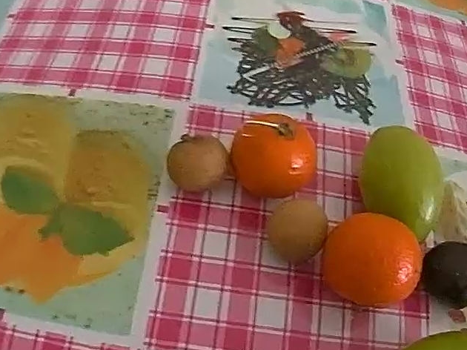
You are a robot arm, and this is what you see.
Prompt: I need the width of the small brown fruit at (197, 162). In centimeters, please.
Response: 2.5 cm

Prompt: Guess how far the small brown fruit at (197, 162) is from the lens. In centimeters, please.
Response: 18.5 cm

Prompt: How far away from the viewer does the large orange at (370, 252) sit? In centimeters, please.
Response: 15.6 cm

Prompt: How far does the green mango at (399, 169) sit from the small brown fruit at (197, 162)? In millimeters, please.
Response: 84 mm

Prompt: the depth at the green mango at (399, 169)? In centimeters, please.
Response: 17.3 cm

